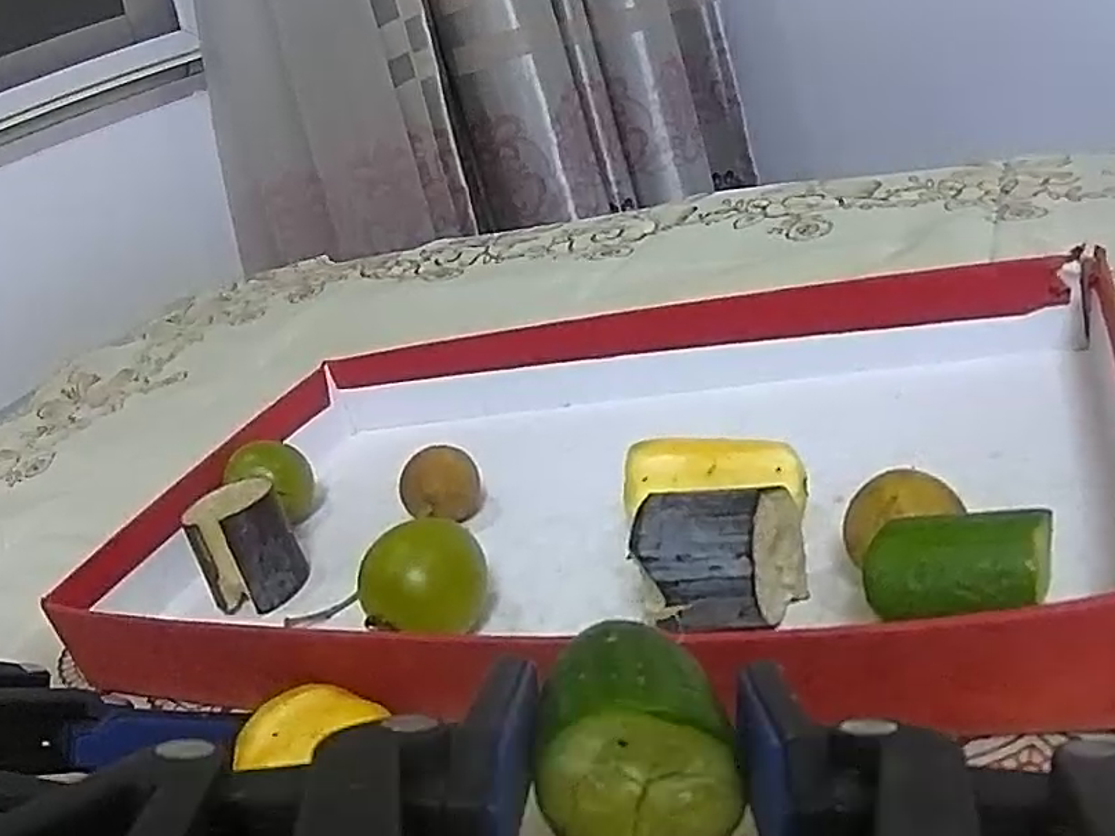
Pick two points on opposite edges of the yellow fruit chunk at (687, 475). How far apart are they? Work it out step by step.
Physical size ~ 4.9 cm
Edge pixels: (624, 478), (805, 470)
Size in pixels = sqrt((805 - 624)**2 + (478 - 470)**2) = 181 px
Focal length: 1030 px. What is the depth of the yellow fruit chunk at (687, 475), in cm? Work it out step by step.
Distance from the camera = focal length * physical size / size in pixels = 1030 * 4.9 / 181 = 27.9 cm
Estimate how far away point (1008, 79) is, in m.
1.092
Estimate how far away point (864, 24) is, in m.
1.194
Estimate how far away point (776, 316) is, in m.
0.363
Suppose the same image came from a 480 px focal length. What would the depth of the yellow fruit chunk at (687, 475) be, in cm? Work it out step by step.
Distance from the camera = focal length * physical size / size in pixels = 480 * 4.9 / 181 = 13.0 cm
